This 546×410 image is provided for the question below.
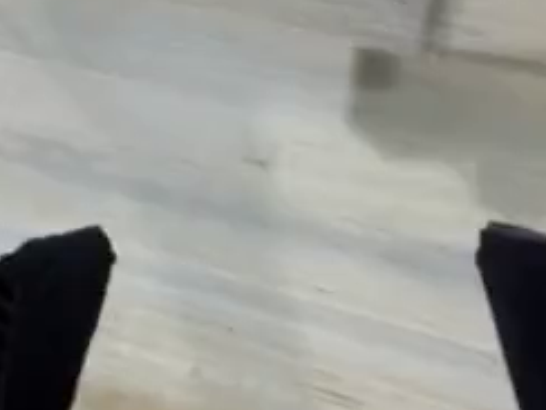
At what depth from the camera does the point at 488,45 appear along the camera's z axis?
37.5 cm

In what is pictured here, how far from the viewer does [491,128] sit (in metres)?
0.39

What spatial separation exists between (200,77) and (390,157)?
0.352ft

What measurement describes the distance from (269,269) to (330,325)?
45 millimetres

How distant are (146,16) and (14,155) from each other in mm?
123

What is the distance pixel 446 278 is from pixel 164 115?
0.17 m

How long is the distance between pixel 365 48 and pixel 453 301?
138mm

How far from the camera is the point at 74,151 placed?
46.5 centimetres

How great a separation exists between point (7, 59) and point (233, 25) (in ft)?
0.45

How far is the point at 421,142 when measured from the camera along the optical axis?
0.40 metres

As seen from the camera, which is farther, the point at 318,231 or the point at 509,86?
the point at 318,231

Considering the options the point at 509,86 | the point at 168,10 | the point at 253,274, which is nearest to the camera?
the point at 509,86

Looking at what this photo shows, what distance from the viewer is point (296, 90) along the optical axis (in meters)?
0.41

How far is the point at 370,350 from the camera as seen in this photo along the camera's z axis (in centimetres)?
44.9

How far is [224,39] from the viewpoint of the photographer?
415 mm

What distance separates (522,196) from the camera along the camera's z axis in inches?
15.51

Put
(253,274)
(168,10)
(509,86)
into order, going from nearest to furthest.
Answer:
1. (509,86)
2. (168,10)
3. (253,274)

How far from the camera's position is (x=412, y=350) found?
17.33 inches

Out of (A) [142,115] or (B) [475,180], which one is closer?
(B) [475,180]

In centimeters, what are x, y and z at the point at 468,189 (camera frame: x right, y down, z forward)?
(9.6, -0.8, 40.1)

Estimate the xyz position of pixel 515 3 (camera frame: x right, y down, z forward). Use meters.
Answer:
(0.109, -0.091, 0.365)

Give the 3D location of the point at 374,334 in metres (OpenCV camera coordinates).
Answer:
(0.055, 0.070, 0.444)

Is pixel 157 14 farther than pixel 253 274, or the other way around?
pixel 253 274
